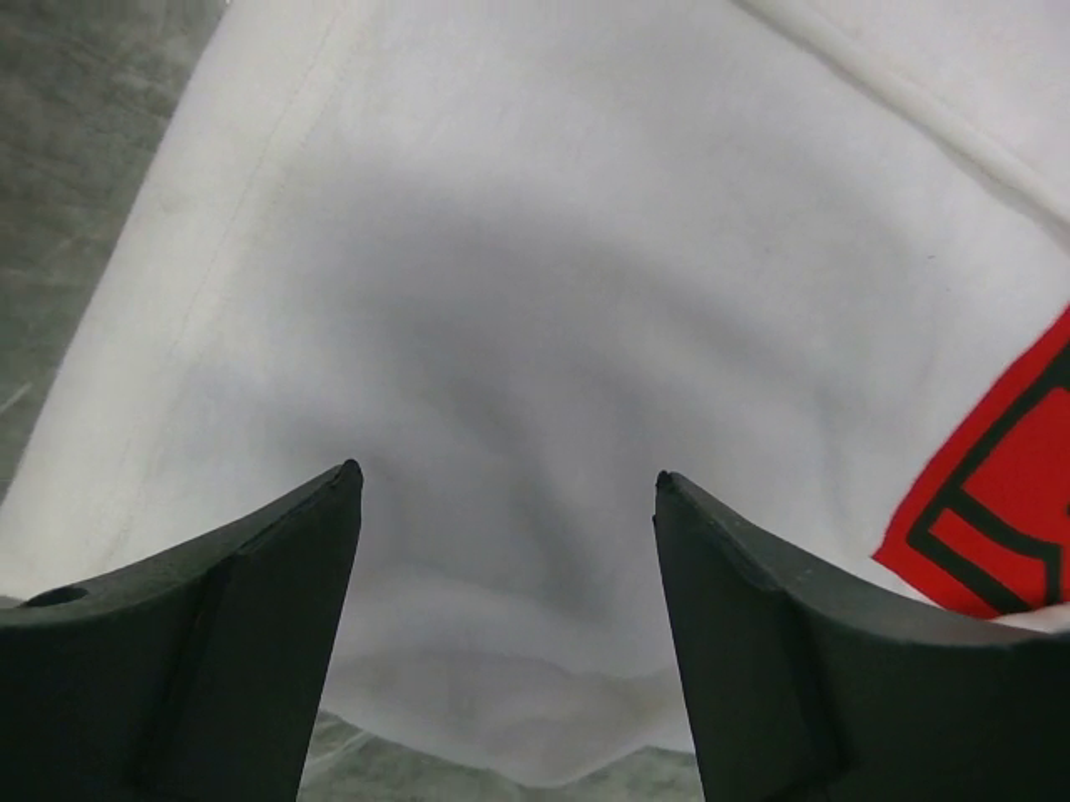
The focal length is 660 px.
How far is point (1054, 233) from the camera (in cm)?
18.2
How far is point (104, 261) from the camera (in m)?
0.144
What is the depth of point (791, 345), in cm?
17.8
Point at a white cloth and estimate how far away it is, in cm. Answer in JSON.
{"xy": [525, 258], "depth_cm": 15.9}
